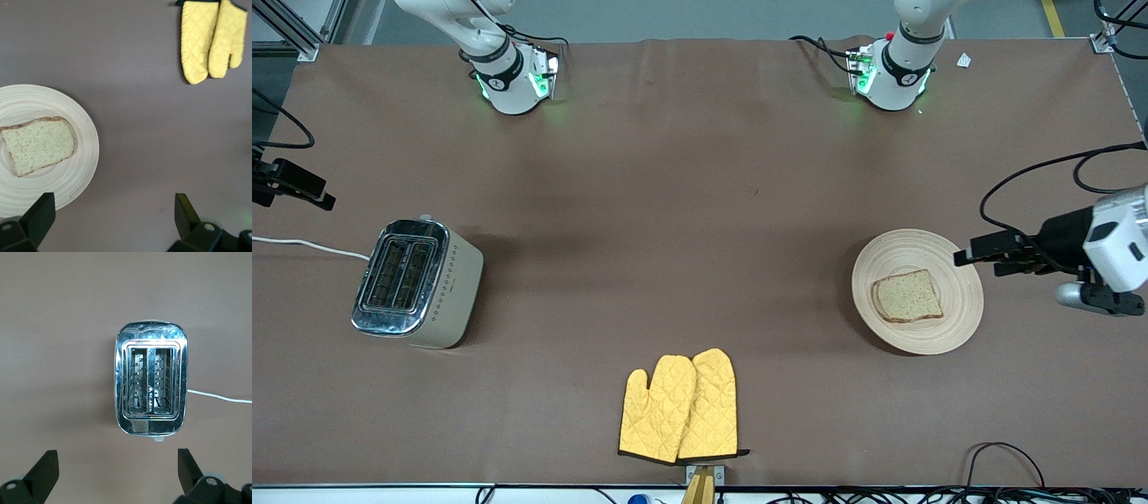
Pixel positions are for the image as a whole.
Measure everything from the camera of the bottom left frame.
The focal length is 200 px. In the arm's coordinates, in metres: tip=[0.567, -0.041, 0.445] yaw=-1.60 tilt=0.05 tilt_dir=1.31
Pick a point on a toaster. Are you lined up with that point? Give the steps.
Toaster: pixel (152, 378)
Where the gripper would land: (131, 392)
Gap right in the picture ≈ 0.044 m
Gap up in the picture ≈ 0.032 m
Picture right, in the arm's axes = (cos(yaw), sin(yaw)) = (cos(-1.60), sin(-1.60)) = (-0.029, -1.000)
Picture up, in the arm's axes = (-sin(yaw), cos(yaw)) = (1.000, -0.029)
Move = gap right × picture right + gap up × picture up = 0.044 × (-0.029, -1.000) + 0.032 × (1.000, -0.029) = (0.031, -0.045) m
Target = tip + move = (0.567, -0.041) + (0.031, -0.045) = (0.598, -0.086) m
Distance to move = √(0.031² + (-0.045)²) = 0.055 m
Lined up (within 0.02 m)? 0.055 ≥ 0.02, so no
